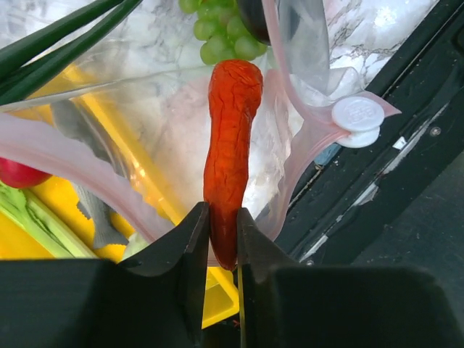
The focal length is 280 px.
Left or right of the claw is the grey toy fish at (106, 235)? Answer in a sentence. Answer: Relative to the gripper, the grey toy fish at (106, 235) is on the left.
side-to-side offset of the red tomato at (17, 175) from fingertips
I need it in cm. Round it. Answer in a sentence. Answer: Seen from the wrist camera, the red tomato at (17, 175) is offset from the fingertips by 24 cm left.
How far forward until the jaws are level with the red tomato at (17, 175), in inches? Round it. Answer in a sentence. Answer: To be level with the red tomato at (17, 175), the gripper must still advance 5 in.
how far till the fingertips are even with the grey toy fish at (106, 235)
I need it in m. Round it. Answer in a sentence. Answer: The fingertips would come level with the grey toy fish at (106, 235) after a forward move of 0.11 m.
